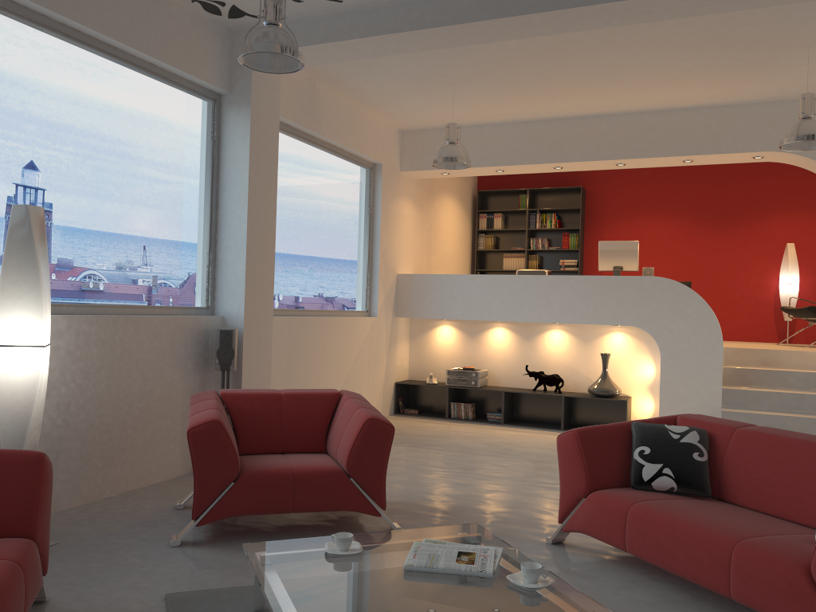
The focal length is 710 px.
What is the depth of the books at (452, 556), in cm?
283.4
